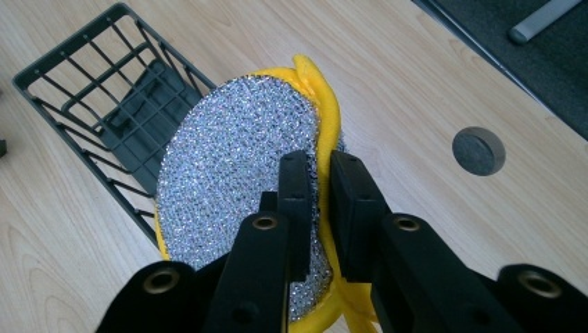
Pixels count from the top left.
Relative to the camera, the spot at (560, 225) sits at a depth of 265mm.
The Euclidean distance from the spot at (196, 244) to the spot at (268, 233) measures 61mm.
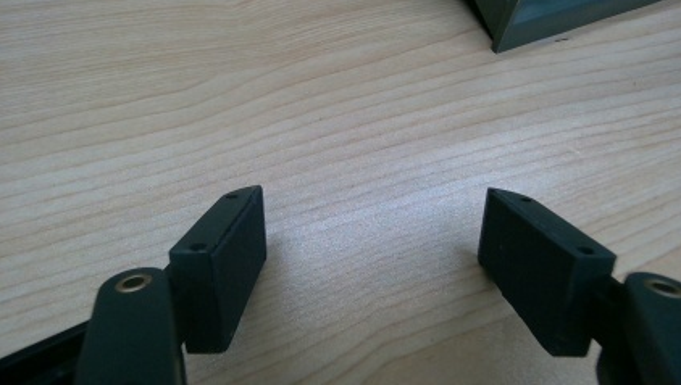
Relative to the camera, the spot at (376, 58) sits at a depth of 152mm.
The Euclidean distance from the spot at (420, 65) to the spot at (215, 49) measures 90mm.
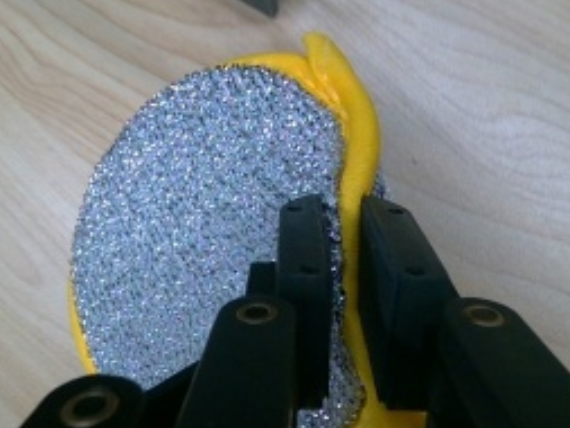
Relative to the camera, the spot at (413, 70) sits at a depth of 176mm.
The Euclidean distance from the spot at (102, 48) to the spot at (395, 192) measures 128mm.
